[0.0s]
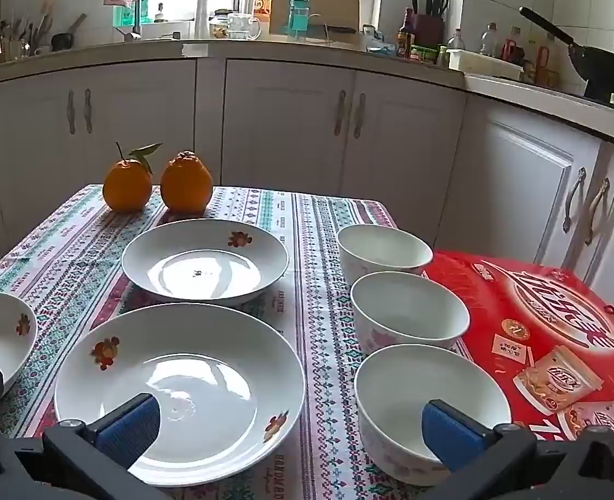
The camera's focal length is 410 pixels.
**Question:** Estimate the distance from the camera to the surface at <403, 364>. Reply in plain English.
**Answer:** The camera is separated from the surface at <403, 364> by 29.0 cm.

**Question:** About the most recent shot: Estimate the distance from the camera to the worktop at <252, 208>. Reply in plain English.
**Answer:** The distance from the camera to the worktop at <252, 208> comes out to 65.9 cm.

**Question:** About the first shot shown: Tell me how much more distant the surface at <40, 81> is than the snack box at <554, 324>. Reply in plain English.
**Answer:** Relative to the snack box at <554, 324>, the surface at <40, 81> is further back by 54.8 cm.

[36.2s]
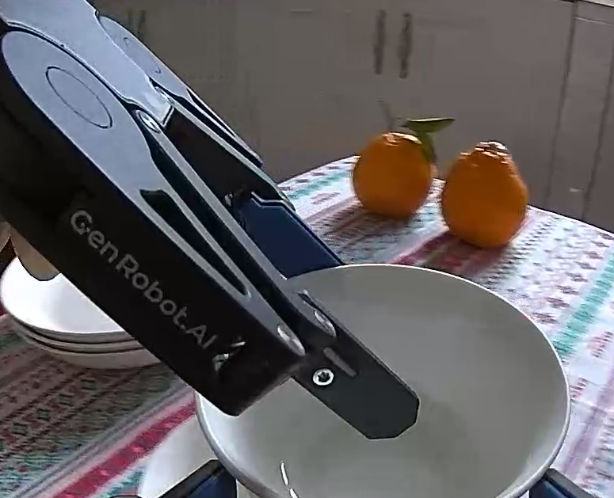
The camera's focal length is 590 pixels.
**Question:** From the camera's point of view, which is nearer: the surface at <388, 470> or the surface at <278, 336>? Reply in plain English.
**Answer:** Of the surface at <278, 336> and the surface at <388, 470>, the one nearer the lens is the surface at <278, 336>.

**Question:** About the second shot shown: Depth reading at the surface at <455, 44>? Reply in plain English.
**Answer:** The range from the camera to the surface at <455, 44> is 112.8 cm.

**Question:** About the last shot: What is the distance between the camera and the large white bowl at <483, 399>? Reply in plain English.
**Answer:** In camera coordinates, the large white bowl at <483, 399> has a depth of 17.1 cm.

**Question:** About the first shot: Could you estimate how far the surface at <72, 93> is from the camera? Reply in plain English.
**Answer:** The camera depth at the surface at <72, 93> is 106.3 cm.

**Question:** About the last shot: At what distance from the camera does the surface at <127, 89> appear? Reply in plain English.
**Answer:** The distance between the lens and the surface at <127, 89> is 13.9 cm.

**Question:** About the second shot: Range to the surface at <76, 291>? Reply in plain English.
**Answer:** Measured from the camera, the surface at <76, 291> is 43.5 cm away.

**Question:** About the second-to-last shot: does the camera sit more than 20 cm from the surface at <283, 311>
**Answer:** yes

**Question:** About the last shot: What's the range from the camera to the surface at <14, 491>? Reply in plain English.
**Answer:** The surface at <14, 491> sits 27.0 cm from the camera.

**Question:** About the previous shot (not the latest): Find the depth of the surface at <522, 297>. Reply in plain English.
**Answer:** As far as I can tell, the surface at <522, 297> is 52.4 cm from the camera.

